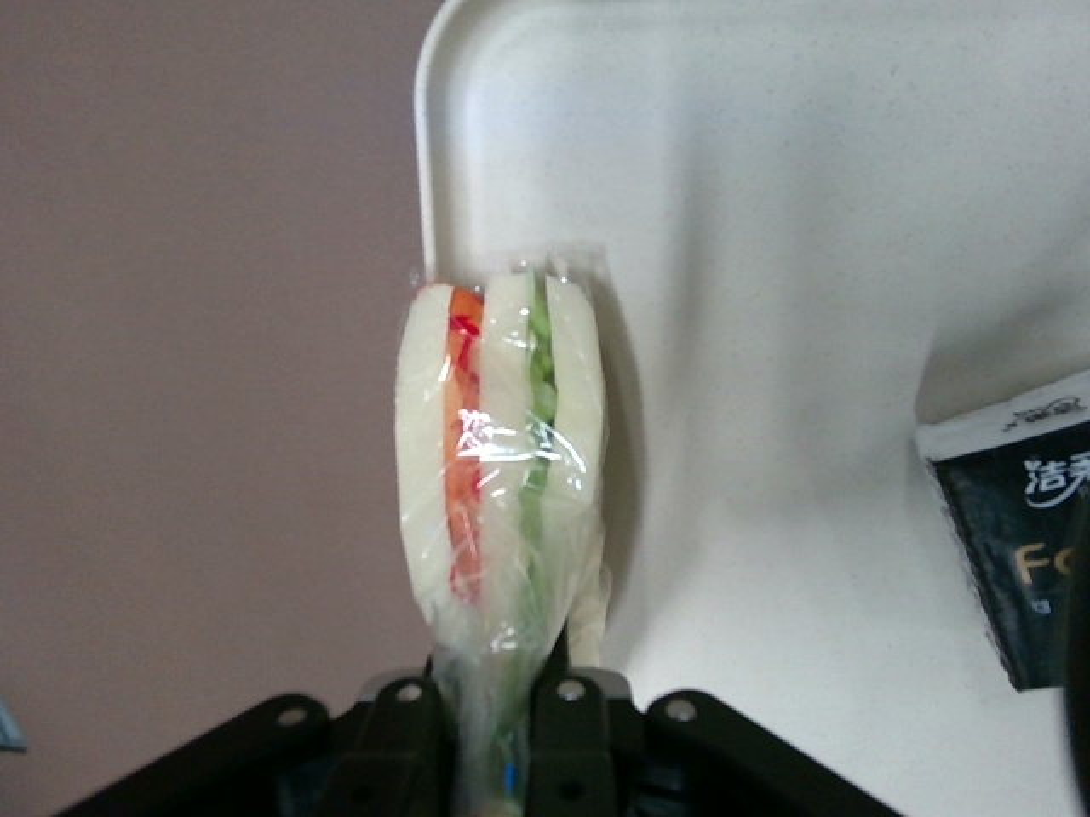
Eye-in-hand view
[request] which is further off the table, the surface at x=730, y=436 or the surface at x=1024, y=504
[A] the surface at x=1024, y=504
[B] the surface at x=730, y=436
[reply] [A] the surface at x=1024, y=504
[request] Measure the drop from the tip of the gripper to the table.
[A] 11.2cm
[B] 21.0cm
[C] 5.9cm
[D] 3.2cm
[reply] [C] 5.9cm
